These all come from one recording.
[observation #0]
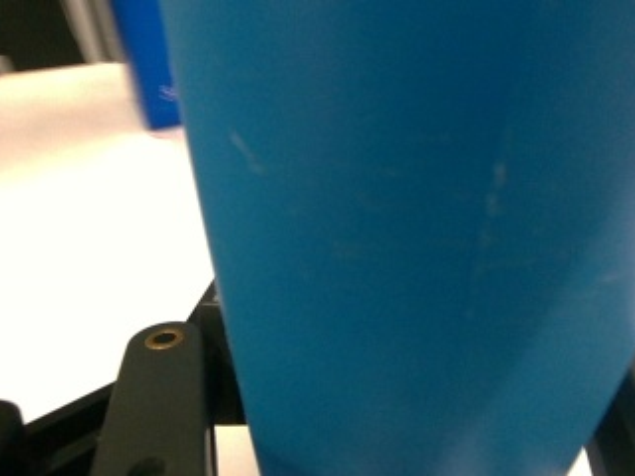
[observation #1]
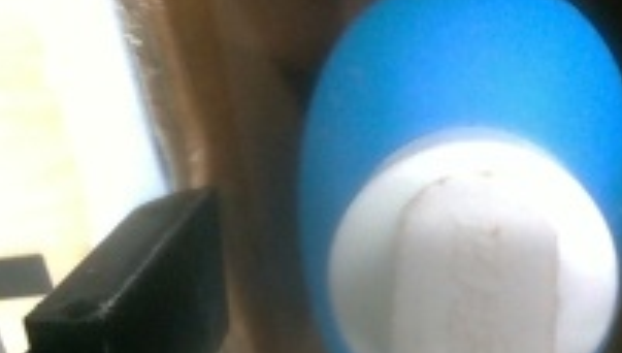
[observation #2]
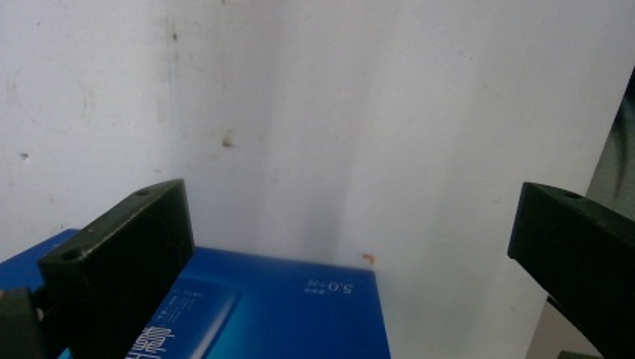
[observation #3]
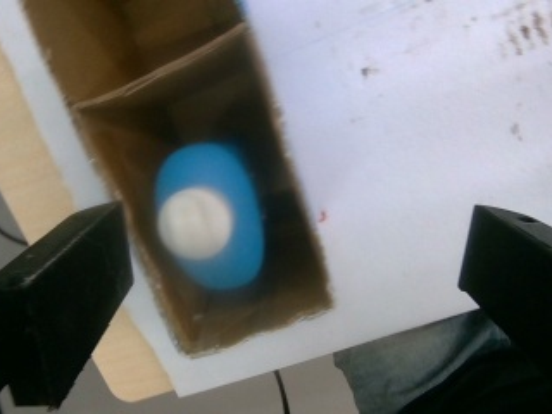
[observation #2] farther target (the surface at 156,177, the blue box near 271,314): The surface at 156,177.
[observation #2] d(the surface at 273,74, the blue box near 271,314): 152 mm.
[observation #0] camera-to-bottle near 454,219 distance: 39 mm.
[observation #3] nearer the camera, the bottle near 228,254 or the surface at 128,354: The bottle near 228,254.
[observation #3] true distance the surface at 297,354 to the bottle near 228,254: 265 mm.
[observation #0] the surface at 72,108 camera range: 417 mm.
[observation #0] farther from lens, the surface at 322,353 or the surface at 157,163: The surface at 157,163.
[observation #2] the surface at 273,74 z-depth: 214 mm.
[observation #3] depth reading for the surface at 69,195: 375 mm.
